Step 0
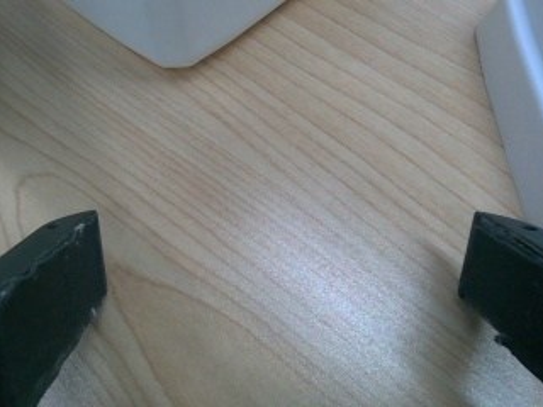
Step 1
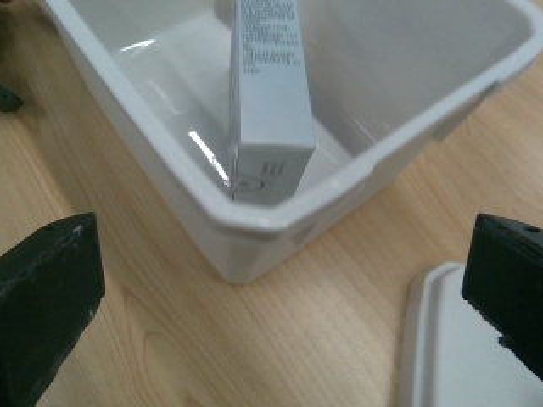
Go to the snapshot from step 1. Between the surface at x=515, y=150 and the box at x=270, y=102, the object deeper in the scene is the surface at x=515, y=150.
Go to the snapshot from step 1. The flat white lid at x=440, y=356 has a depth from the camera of 20.3 centimeters.
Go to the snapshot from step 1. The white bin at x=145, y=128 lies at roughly 13.3 centimeters from the camera.
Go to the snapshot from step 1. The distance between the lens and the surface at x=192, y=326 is 21.8 centimeters.
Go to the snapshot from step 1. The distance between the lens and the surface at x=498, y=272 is 7.8 centimeters.
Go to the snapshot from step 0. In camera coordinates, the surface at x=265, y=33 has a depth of 14.2 centimeters.
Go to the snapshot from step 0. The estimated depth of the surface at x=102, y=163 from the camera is 11.3 centimeters.
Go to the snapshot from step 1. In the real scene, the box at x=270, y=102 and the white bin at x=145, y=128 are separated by 6.7 centimeters, point to point.
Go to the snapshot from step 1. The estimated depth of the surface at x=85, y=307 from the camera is 7.5 centimeters.
